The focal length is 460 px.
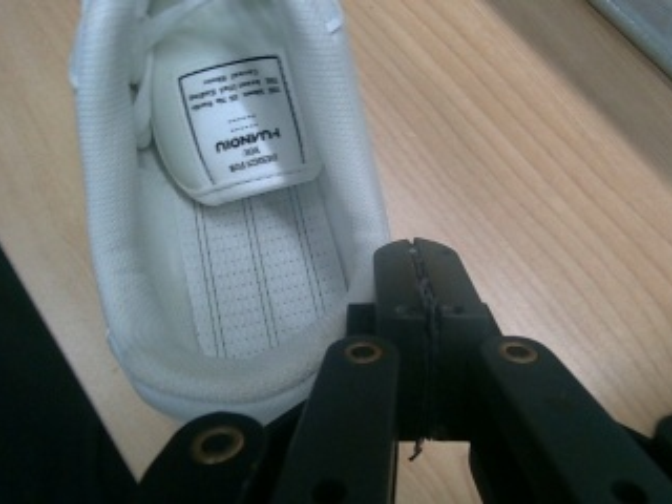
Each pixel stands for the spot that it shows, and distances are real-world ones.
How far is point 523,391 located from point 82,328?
0.608 ft

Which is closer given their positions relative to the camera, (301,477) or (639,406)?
(301,477)

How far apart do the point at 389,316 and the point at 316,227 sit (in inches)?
4.60

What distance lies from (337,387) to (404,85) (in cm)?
18.9

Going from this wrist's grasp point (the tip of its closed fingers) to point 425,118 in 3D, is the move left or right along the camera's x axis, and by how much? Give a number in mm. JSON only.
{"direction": "right", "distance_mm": 25}

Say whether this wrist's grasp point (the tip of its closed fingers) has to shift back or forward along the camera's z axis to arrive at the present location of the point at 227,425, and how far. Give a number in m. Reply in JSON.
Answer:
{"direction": "back", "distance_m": 0.051}

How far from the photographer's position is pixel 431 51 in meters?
0.23

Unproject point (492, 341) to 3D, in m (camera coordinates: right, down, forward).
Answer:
(0.026, 0.015, 0.073)

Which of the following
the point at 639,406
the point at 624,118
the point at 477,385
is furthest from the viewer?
the point at 624,118

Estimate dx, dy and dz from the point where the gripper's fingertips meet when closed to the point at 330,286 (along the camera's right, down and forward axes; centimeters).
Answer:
(-2.0, 0.8, 7.9)

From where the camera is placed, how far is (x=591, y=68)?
220 millimetres

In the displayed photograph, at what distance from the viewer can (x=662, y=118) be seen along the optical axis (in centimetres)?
21.1

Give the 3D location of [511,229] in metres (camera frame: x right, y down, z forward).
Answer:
(0.078, -0.010, 0.198)

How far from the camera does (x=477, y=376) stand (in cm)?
7.0

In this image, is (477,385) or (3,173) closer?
(477,385)

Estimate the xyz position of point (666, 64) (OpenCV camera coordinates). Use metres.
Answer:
(0.166, -0.094, 0.214)

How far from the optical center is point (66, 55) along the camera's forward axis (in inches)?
9.09

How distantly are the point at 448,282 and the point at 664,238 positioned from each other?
0.534 ft

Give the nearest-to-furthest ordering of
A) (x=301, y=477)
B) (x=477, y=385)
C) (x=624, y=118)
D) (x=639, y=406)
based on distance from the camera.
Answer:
(x=301, y=477) → (x=477, y=385) → (x=639, y=406) → (x=624, y=118)

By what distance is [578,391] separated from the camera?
60 mm

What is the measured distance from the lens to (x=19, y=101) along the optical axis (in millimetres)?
224

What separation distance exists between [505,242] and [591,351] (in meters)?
0.06

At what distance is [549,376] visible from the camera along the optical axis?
6.4 cm

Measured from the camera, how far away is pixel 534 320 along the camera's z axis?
18.7 centimetres

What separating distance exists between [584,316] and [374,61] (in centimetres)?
15.4

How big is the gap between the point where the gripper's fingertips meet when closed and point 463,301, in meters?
0.03
